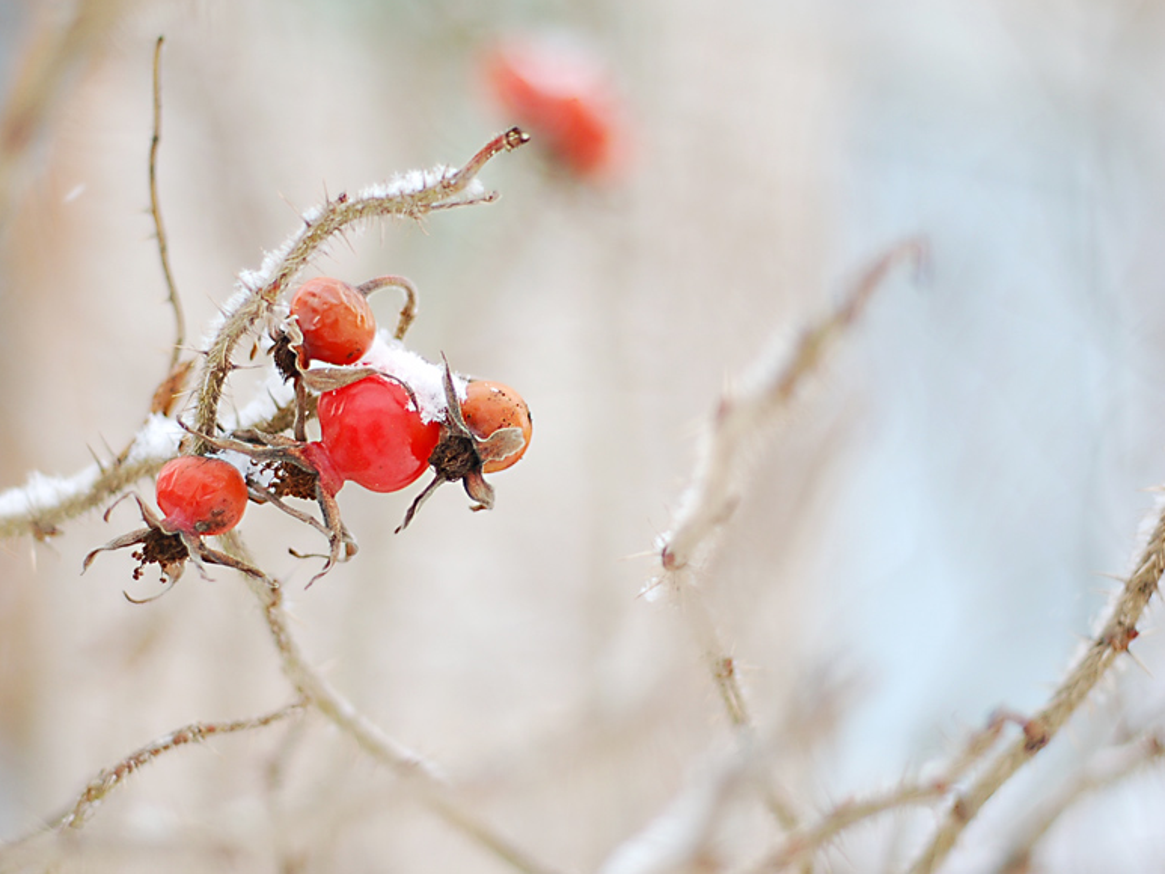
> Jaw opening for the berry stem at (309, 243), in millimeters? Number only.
3
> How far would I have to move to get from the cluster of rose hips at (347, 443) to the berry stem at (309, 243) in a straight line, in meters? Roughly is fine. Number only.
0.02
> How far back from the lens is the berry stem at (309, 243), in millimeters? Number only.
131
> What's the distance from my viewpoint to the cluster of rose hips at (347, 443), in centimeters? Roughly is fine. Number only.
14
